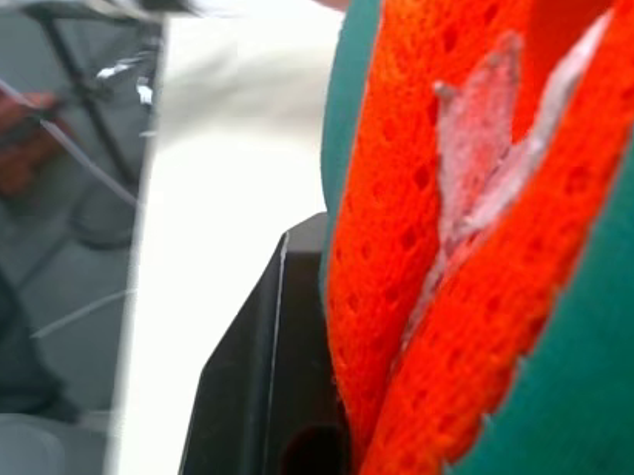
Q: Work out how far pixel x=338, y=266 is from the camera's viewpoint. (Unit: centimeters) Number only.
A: 6.1
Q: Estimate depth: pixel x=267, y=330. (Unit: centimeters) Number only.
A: 6.5
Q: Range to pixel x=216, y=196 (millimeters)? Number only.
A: 316
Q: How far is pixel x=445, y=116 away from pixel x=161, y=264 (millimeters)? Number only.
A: 257
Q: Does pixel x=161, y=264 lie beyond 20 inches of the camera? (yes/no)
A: no
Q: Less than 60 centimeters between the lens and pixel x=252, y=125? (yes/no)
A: yes
